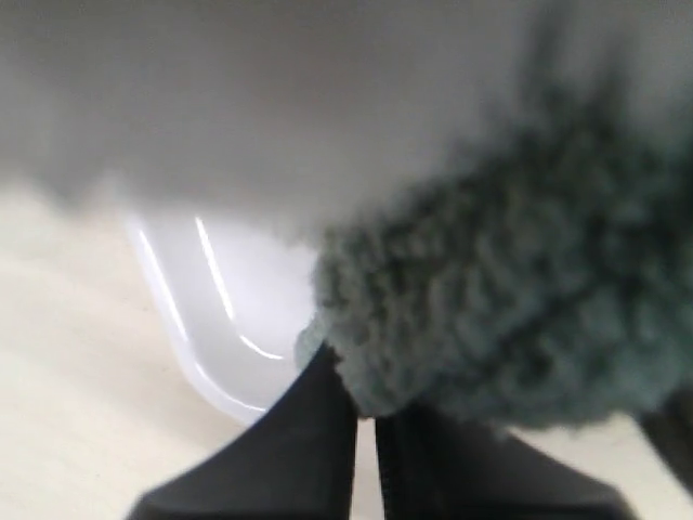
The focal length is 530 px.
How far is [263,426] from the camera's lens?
0.245 feet

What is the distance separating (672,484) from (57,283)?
199 mm

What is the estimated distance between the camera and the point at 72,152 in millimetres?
176

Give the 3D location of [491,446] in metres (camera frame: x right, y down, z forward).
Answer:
(0.018, 0.026, 0.068)

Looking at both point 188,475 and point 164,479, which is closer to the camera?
point 188,475

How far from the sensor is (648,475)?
0.152 m

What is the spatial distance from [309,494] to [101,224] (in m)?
0.148

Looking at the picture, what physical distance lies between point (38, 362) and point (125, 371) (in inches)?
1.30

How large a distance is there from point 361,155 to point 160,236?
0.230 ft

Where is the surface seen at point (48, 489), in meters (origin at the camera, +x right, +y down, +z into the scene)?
(-0.106, 0.089, 0.191)

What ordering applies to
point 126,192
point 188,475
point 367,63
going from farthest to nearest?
point 126,192 → point 367,63 → point 188,475

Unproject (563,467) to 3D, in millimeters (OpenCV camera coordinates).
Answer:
(25, 26, 62)

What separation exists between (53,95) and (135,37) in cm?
3.5

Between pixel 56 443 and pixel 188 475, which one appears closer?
pixel 188 475

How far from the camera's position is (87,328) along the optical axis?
0.182 metres

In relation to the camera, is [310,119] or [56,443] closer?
[310,119]

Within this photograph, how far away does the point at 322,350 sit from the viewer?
0.101 meters

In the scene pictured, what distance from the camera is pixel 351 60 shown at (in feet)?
0.507

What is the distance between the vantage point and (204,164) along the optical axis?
0.168m

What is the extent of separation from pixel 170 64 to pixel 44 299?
0.091m

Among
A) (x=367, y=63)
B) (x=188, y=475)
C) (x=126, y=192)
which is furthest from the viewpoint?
(x=126, y=192)

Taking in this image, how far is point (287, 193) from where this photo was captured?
0.163m

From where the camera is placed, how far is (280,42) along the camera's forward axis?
0.523ft
